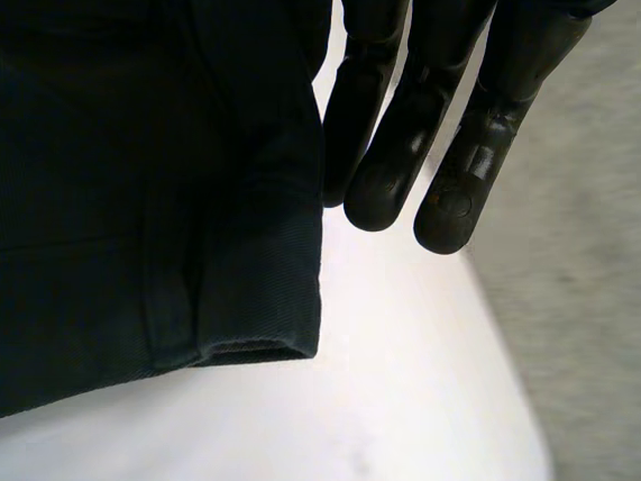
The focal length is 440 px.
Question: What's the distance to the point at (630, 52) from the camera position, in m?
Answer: 0.488 meters

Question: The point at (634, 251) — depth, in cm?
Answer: 51.7 centimeters

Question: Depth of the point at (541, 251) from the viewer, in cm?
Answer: 57.0 centimeters

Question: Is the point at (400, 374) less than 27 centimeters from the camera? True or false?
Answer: False

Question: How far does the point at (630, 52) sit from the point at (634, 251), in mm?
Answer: 222 millimeters

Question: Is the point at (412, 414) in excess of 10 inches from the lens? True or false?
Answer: True

